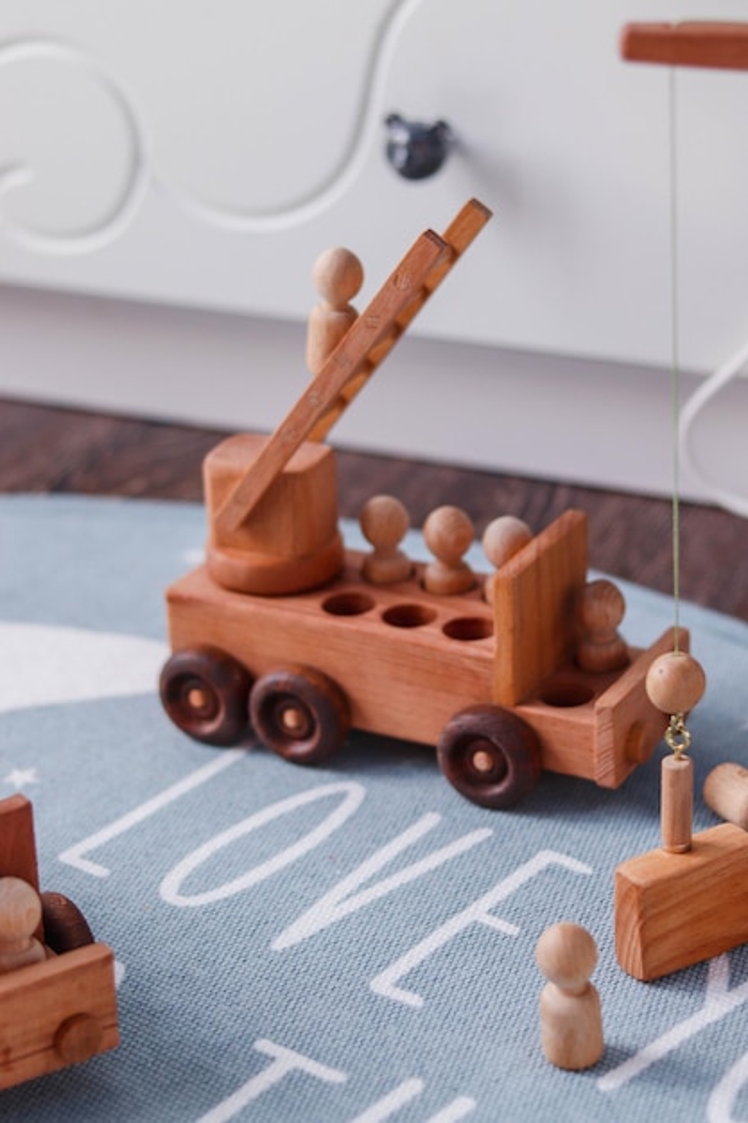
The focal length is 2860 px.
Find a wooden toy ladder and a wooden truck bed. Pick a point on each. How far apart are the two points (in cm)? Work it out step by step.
Wooden toy ladder: pixel (356, 357), depth ≈ 111.9 cm
Wooden truck bed: pixel (422, 662), depth ≈ 115.1 cm
Difference in the image plane ≈ 12.3 cm
Depth difference = 115.1 − 111.9 = 3.2 cm
Distance = √(difference in the image plane² + depth difference²) = √(12.3² + 3.2²) = 12.7 cm
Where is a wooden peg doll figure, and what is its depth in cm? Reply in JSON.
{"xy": [569, 998], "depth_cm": 99.4}
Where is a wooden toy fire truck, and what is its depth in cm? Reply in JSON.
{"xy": [393, 610], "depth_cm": 118.9}
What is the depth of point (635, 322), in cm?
136.2
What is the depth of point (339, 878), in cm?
110.7
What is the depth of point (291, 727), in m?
1.18
